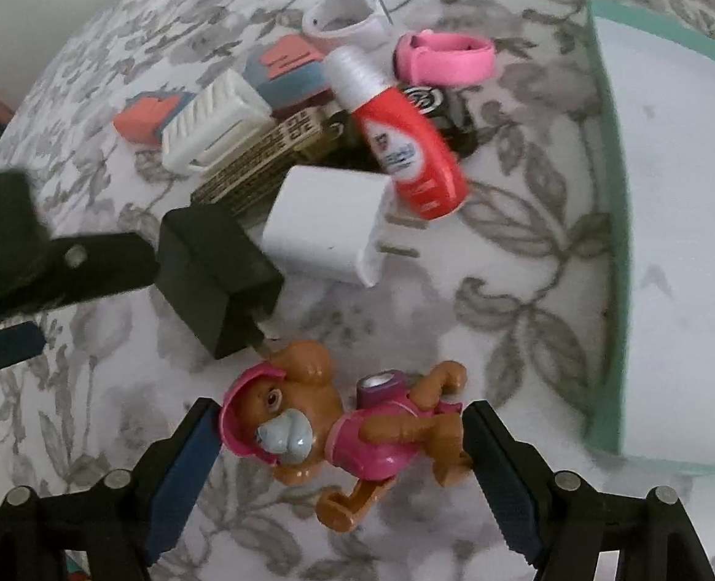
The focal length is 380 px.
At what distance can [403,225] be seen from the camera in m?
0.143

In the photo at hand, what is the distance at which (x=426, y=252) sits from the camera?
14.8cm

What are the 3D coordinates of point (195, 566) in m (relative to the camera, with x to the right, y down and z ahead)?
(-0.072, 0.126, 0.127)

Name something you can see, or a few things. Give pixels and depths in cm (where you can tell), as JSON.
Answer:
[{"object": "pink band", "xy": [446, 59]}, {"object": "teal-rimmed white tray", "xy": [711, 247]}, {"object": "silver cap", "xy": [355, 77], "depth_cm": 12.0}, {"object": "white slatted box", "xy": [215, 129], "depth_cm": 14.8}, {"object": "white charger", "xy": [329, 225], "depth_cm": 13.4}, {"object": "white ring", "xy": [347, 22]}]

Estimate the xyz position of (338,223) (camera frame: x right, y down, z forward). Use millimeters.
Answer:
(-7, -24, 133)

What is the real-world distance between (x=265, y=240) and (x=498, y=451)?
0.107 meters

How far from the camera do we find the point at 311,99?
181mm

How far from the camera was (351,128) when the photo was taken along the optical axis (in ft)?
0.511

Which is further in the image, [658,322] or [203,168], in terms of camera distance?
[203,168]

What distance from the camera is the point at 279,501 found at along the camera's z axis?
0.429 feet

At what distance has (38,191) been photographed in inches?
10.54

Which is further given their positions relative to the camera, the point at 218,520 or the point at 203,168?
the point at 203,168

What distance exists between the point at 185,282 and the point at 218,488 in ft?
0.290

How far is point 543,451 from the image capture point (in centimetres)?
11.4

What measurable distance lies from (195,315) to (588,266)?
0.155 metres

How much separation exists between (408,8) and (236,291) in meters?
0.217

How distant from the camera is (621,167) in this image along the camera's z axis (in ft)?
0.358

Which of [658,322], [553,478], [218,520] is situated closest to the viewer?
[553,478]
